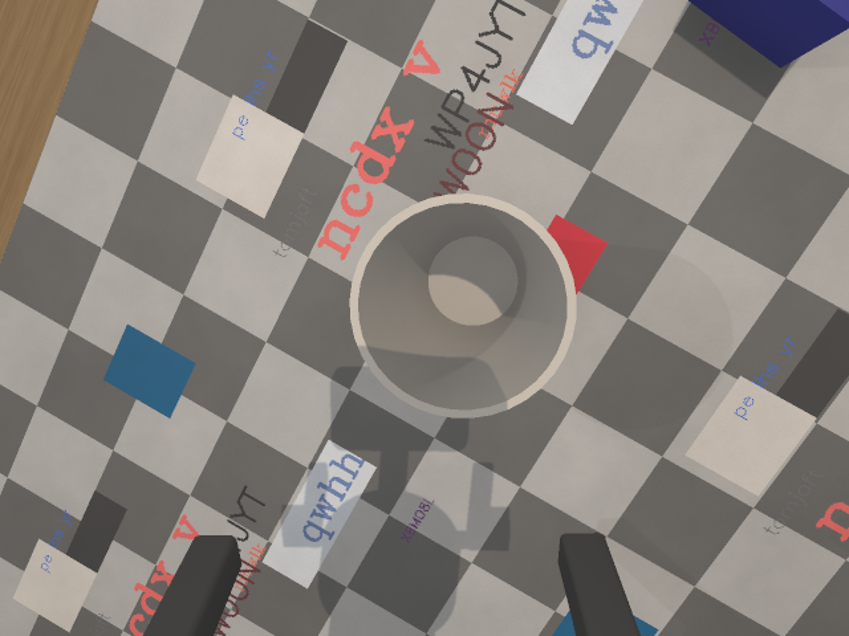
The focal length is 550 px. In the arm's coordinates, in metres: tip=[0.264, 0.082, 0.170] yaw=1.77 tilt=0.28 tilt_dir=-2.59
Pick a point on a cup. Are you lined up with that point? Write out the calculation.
Cup: at (463, 305)
Where the gripper would land: (451, 371)
Error right in the picture ≈ 0.008 m
Error up in the picture ≈ 0.037 m
Picture right, in the arm's axes = (cos(yaw), sin(yaw)) = (cos(1.77), sin(1.77)) = (-0.198, 0.980)
Picture up, in the arm's axes = (-sin(yaw), cos(yaw)) = (-0.980, -0.198)
Move = error right × picture right + error up × picture up = 0.008 × (-0.198, 0.980) + 0.037 × (-0.980, -0.198) = (-0.038, 0.001) m
Goal = tip + move = (0.264, 0.082) + (-0.038, 0.001) = (0.226, 0.083) m
Distance to move = √((-0.038)² + 0.001²) = 0.038 m
Lined up (within 0.02 m)? 0.038 ≥ 0.02, so no
